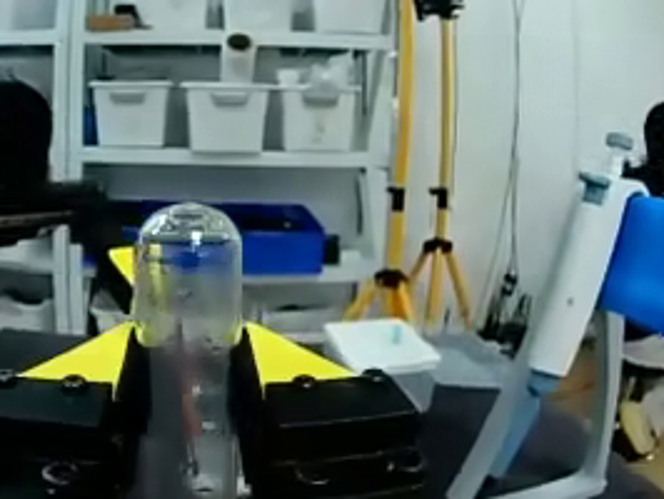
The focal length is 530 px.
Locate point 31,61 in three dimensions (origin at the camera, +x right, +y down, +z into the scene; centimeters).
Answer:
(-126.0, -77.8, 185.8)

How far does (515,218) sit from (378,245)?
828mm

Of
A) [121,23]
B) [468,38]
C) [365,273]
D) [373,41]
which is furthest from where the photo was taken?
[468,38]

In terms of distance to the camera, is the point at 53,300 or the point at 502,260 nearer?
the point at 53,300

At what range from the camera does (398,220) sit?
1790 mm

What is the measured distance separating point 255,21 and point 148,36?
1.267ft

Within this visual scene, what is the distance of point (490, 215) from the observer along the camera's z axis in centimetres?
257.0

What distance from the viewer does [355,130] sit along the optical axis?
7.112 ft

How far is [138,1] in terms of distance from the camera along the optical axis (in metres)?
1.668

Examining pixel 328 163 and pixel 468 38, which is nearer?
pixel 328 163

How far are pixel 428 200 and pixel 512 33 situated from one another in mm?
962

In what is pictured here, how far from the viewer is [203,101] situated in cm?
163.1

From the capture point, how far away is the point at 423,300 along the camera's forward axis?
7.908 feet

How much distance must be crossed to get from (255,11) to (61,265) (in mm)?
1160

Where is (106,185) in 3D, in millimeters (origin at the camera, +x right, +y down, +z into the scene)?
(-1006, -270, 2192)

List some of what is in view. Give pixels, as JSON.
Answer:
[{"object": "test tube", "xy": [188, 407]}]

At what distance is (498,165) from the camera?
99.64 inches

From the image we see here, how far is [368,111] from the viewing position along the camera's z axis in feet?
7.003
